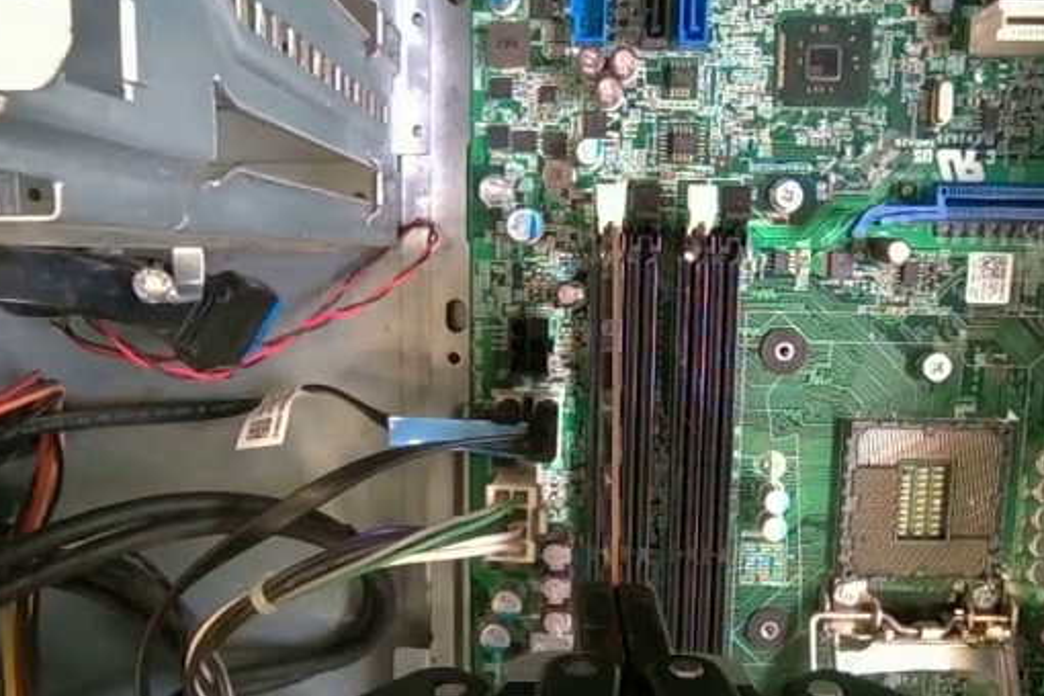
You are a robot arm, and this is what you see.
(1) Which side of the frame should the arm head for if it wants to avoid the green board @ (750,115): left or right?
Solution: left
(2) If you cut the picture in two and binned the half without the square processor socket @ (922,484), which half, left or right, did you bin?
Solution: left
